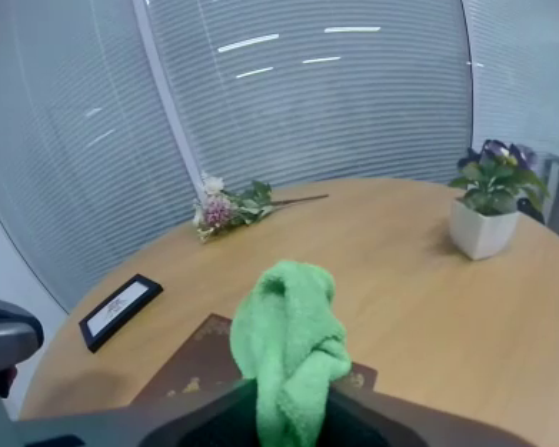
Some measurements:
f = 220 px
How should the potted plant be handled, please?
Hold it by the pot, keeping it upright
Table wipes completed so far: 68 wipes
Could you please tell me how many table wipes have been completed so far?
So far, 68 table wipes have been completed.
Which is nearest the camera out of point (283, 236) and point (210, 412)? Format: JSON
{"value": "point (210, 412)"}
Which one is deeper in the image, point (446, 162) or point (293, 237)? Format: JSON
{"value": "point (446, 162)"}
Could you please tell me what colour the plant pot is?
White
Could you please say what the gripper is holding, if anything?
The gripper is holding a green cloth.
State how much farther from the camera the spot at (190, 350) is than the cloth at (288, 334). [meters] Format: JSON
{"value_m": 0.066}
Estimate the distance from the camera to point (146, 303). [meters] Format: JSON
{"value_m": 0.309}
